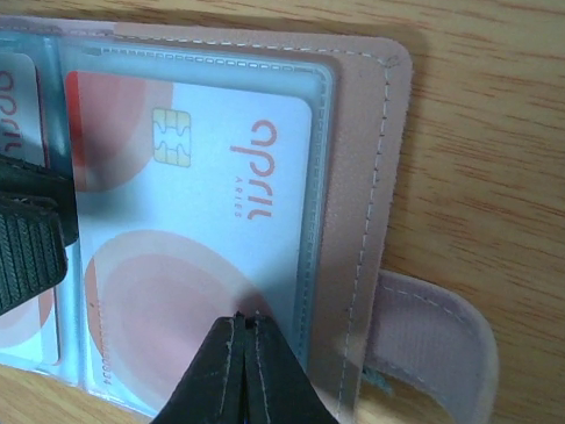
Suppose a half-photo thumbnail must include the part of the card holder at x=164, y=117. Which half, left or right, should it show?
Answer:
Left.
For a narrow frame that holds only half the photo, left or right, which half should go in so the part of the card holder at x=164, y=117 is excluded?
Answer:
Right.
